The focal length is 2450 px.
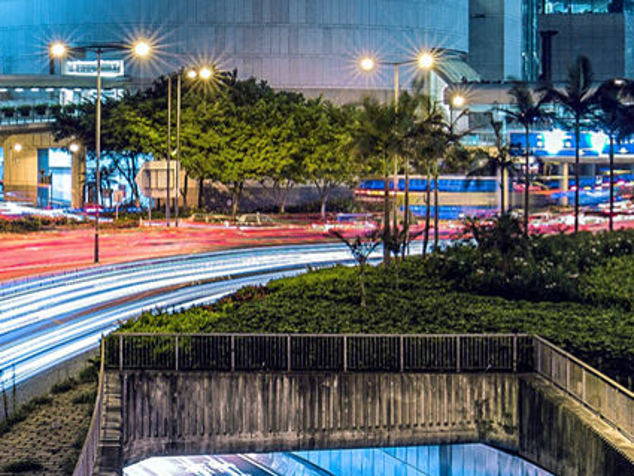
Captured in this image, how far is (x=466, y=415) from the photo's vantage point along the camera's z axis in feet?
107

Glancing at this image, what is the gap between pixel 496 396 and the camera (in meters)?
32.4

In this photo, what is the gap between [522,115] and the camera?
76.8 m

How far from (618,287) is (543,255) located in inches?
179

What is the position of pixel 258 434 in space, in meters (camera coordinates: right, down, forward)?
(-0.78, 2.58, 32.18)

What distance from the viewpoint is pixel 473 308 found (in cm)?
4081

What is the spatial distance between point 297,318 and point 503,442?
5.98 meters

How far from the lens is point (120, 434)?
29.9 meters

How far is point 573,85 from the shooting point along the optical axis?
7360 centimetres

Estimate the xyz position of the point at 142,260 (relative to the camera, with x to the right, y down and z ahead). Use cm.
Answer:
(-452, 57, 6296)

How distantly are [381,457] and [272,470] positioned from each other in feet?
6.77

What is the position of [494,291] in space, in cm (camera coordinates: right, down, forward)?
(336, 103, 4775)

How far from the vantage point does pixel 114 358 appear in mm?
31829

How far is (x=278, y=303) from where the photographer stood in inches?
1657

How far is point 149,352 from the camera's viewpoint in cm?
3192
